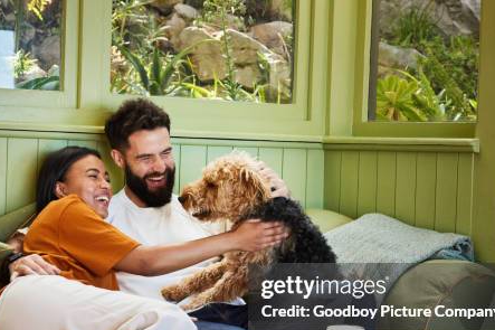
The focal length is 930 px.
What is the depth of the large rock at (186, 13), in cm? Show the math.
Edges: (175, 4), (196, 18)
Physical size: about 9.6 cm
Apparent size = sqrt((196 - 175)^2 + (18 - 4)^2) = 25 px
Distance = focal length * physical size / apparent size = 930 * 9.6 / 25 = 357.1 cm
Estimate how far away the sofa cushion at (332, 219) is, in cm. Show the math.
Edges: (306, 209), (352, 220)
Physical size: about 18.3 cm
Apparent size = sqrt((352 - 306)^2 + (220 - 209)^2) = 47 px
Distance = focal length * physical size / apparent size = 930 * 18.3 / 47 = 362.1 cm
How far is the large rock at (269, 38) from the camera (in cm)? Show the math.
Edges: (249, 33), (293, 33)
Physical size: about 17.8 cm
Apparent size = 293 - 249 = 44 px
Distance = focal length * physical size / apparent size = 930 * 17.8 / 44 = 376.2 cm
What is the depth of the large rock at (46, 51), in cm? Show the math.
Edges: (48, 36), (48, 68)
Physical size: about 11.9 cm
Apparent size = 68 - 36 = 32 px
Distance = focal length * physical size / apparent size = 930 * 11.9 / 32 = 345.8 cm
